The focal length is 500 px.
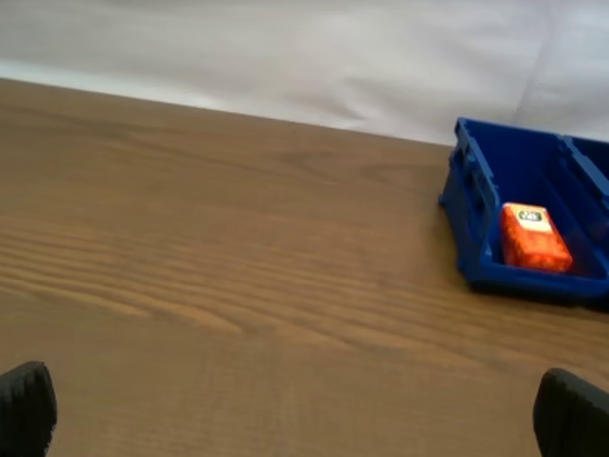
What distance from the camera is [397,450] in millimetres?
272

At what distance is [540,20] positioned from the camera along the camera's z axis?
512 mm

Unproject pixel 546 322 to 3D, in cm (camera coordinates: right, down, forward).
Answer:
(17.7, 6.9, 37.4)

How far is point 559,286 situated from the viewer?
0.366 m

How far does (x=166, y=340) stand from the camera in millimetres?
309

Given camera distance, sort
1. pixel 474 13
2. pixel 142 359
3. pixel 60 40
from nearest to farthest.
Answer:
pixel 142 359
pixel 474 13
pixel 60 40

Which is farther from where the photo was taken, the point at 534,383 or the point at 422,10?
the point at 422,10

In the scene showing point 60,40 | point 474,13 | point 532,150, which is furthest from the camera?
point 60,40

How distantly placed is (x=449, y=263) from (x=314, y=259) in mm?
114

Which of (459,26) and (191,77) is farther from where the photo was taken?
(191,77)

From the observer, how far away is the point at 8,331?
297 millimetres

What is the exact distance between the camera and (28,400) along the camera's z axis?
91mm

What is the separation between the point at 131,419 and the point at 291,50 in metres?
0.422

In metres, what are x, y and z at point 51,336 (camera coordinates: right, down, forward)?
(-0.154, 0.066, 0.298)

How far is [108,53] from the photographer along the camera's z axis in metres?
0.568

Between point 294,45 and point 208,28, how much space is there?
9.8 cm

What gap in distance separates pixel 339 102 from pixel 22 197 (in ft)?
1.141

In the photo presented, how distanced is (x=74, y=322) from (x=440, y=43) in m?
0.447

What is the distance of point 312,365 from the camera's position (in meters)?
0.311

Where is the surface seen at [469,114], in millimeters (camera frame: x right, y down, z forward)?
(189, -131, 575)

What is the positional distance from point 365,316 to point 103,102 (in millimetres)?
422

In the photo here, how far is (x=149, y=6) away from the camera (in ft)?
1.755
